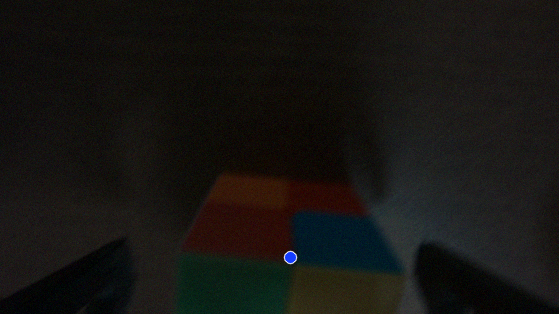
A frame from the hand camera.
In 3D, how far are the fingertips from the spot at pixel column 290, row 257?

Something like 3.2 cm.

